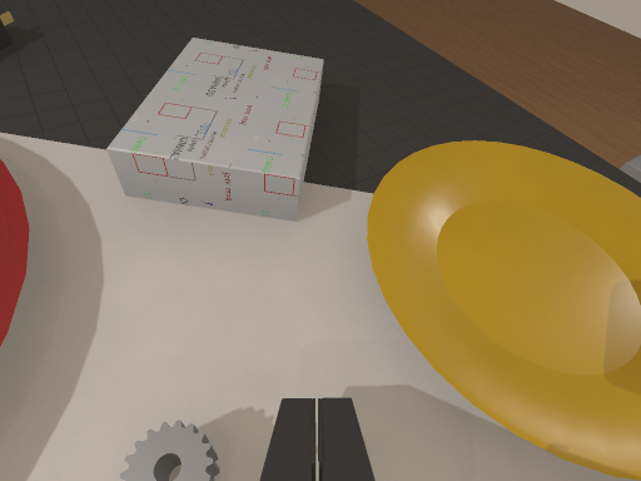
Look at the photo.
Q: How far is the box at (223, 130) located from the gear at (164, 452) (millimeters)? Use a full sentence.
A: Taking depth into account, the box at (223, 130) and the gear at (164, 452) are 142mm apart.
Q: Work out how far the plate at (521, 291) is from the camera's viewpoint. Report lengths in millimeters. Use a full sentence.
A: The plate at (521, 291) appears at a camera distance of 177mm.
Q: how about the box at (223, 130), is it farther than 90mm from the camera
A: Yes
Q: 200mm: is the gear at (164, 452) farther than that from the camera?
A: No
